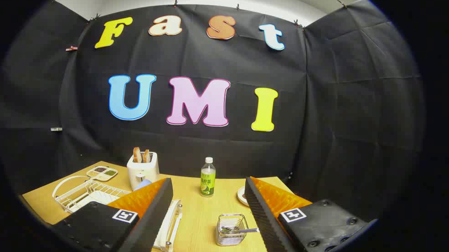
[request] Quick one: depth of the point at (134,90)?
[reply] 680 millimetres, roughly.
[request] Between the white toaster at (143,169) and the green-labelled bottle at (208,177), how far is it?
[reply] Close to 251 millimetres.
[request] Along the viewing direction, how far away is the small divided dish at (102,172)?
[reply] That's 536 millimetres.
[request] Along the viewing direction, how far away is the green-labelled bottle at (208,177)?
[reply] I'd estimate 539 millimetres.
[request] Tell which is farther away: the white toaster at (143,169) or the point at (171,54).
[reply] That's the point at (171,54).
